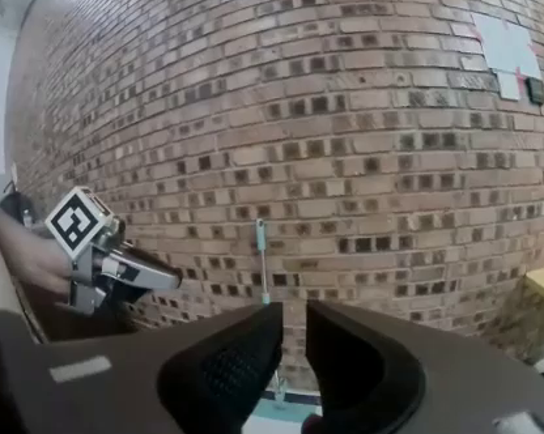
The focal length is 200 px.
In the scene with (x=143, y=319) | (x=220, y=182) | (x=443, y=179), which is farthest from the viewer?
(x=143, y=319)

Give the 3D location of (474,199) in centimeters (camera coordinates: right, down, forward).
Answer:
(61.2, -4.7, 42.2)

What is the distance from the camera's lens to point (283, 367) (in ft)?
2.637

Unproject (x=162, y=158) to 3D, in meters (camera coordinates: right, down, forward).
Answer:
(-0.423, -0.218, 0.700)

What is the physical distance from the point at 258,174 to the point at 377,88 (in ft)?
1.429

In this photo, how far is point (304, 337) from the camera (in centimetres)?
71.9

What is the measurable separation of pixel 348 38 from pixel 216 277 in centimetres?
93.7

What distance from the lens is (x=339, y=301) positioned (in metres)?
0.634

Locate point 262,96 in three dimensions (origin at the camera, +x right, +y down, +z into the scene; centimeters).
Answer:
(-3.6, -36.6, 53.9)

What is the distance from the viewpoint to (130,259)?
0.231 meters

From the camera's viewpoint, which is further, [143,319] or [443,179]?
[143,319]

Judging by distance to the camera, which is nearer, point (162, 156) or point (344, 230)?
point (344, 230)

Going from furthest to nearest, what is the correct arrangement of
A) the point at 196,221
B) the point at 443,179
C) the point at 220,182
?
1. the point at 196,221
2. the point at 220,182
3. the point at 443,179

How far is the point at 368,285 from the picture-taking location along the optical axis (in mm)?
590

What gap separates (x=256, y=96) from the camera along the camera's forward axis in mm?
542

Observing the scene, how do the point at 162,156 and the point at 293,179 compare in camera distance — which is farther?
the point at 162,156

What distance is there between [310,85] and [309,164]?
0.761 ft

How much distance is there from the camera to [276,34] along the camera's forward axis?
47.3 centimetres

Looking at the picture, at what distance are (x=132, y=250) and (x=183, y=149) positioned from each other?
50.3cm

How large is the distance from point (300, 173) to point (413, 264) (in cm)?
46.7

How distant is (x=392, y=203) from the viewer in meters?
0.506

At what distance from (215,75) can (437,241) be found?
0.900 metres

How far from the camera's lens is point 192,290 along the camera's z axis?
2.693ft
